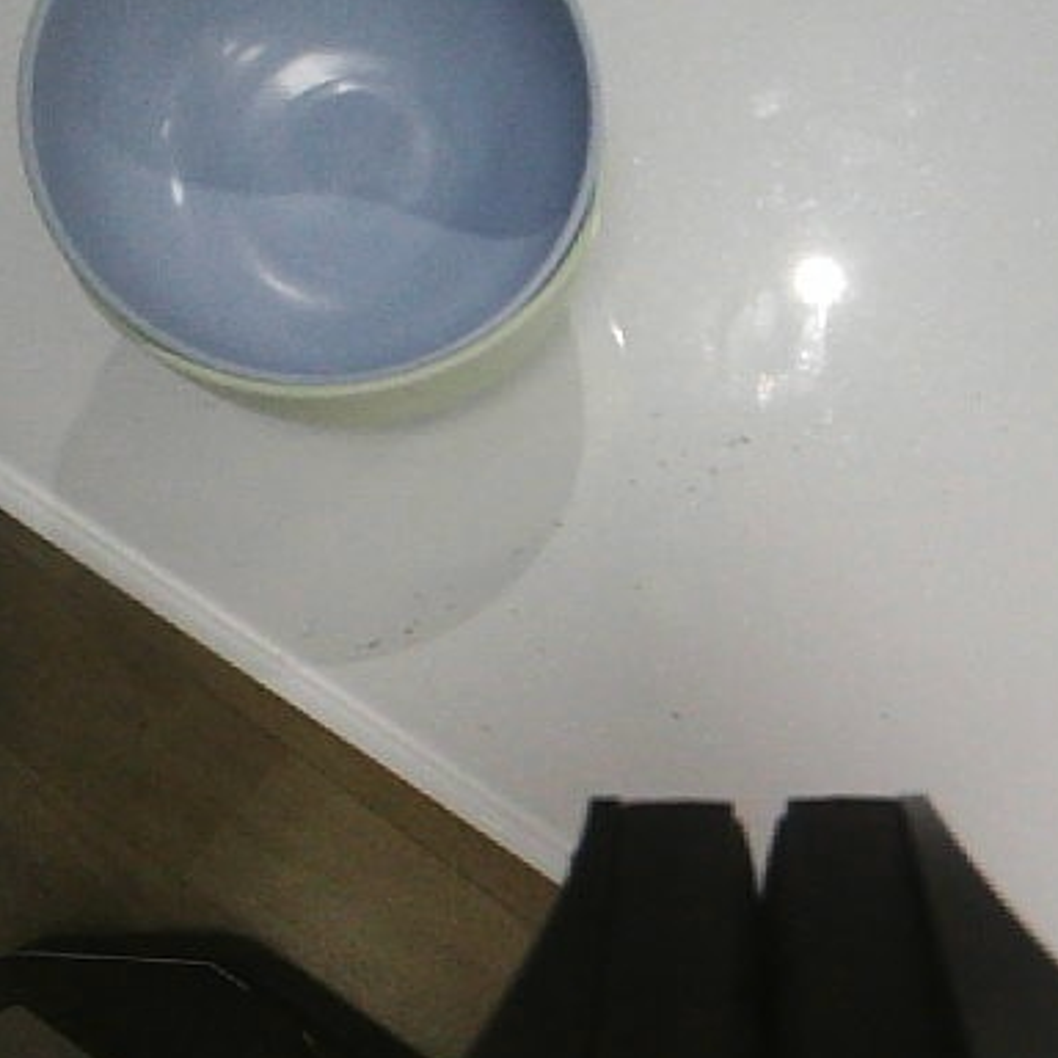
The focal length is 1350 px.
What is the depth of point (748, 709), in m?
0.349
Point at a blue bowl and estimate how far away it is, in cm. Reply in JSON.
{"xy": [312, 119], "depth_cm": 37.7}
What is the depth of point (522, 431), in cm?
37.6
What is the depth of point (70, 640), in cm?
117.7
